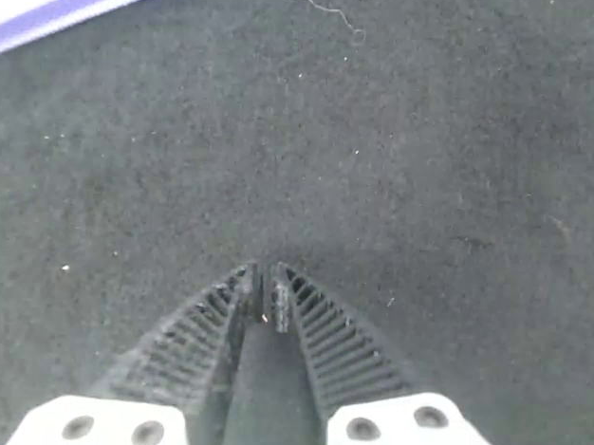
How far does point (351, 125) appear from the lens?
5.74 inches

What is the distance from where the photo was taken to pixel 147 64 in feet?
0.46

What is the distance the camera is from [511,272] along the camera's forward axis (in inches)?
5.82

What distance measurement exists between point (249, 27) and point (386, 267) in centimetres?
9.2

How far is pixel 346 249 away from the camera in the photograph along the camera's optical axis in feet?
0.47

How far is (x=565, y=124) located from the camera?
0.500 feet

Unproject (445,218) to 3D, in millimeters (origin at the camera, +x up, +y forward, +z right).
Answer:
(1, 147, 50)

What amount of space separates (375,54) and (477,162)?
51mm

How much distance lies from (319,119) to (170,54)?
5.3 centimetres

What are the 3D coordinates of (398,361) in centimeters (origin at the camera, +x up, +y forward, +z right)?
(-3.0, 9.4, 2.2)

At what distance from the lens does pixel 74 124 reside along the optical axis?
0.13 m

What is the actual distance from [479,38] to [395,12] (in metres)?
0.03

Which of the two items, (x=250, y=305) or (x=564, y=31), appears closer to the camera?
(x=250, y=305)

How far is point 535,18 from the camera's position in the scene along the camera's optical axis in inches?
6.07

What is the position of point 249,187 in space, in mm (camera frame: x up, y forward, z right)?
(12, 142, -16)

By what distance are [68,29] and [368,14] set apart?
0.10m

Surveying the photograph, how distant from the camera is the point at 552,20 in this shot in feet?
0.51

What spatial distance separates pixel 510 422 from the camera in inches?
5.71

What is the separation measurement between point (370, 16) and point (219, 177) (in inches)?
2.99
